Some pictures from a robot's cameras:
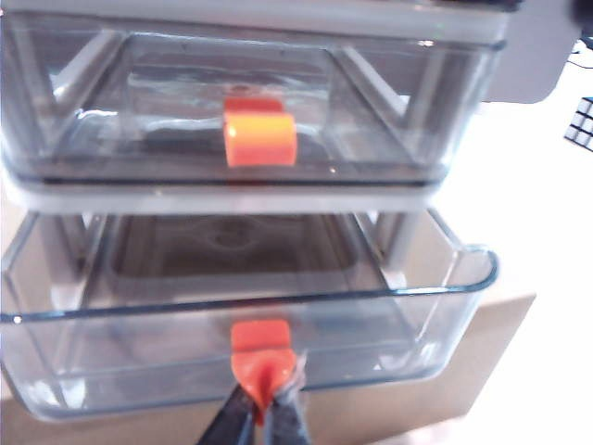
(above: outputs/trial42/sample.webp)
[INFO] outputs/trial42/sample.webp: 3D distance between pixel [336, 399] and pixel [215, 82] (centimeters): 14.3
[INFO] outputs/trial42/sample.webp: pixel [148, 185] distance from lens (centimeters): 11.2
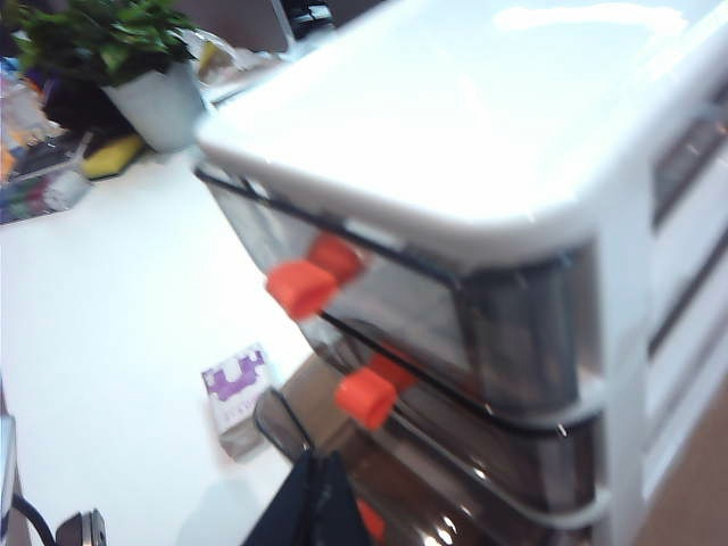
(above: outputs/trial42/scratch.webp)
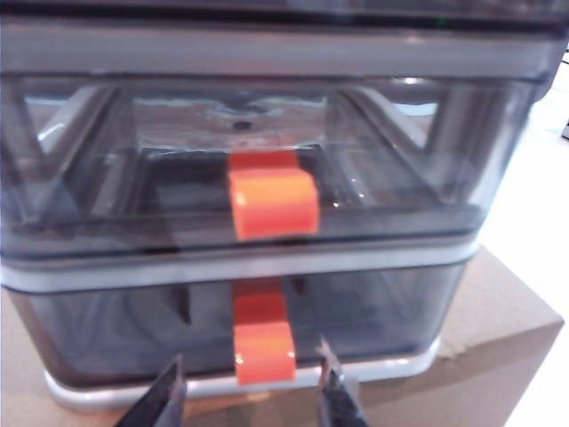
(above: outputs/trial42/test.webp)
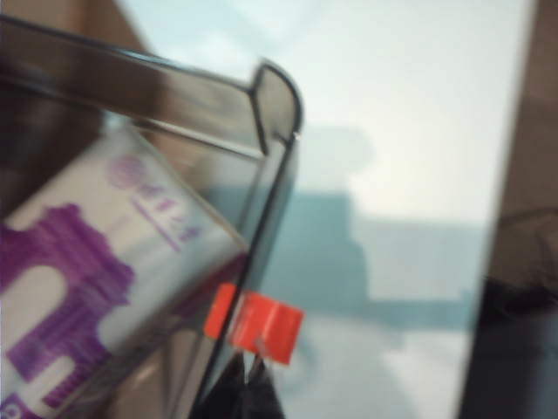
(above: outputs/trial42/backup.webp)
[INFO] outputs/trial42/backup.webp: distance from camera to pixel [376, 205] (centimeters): 23.7
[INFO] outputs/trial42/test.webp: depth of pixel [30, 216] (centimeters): 8.9
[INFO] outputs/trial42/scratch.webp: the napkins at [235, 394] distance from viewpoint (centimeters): 37.9
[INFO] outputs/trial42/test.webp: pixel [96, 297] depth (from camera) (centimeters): 10.6
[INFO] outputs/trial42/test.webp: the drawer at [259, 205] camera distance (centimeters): 8.0
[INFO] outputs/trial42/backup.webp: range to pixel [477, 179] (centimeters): 23.7
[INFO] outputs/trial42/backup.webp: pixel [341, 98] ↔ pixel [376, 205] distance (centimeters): 7.5
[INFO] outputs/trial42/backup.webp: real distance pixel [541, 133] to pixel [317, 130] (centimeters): 101.5
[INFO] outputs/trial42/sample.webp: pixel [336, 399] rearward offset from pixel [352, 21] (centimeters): 8.8
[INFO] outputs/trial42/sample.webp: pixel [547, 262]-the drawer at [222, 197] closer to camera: drawer at [222, 197]
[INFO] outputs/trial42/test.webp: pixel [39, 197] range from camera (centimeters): 8.7
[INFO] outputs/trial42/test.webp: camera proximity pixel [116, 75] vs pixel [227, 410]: pixel [116, 75]
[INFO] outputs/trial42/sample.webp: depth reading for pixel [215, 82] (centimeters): 10.4
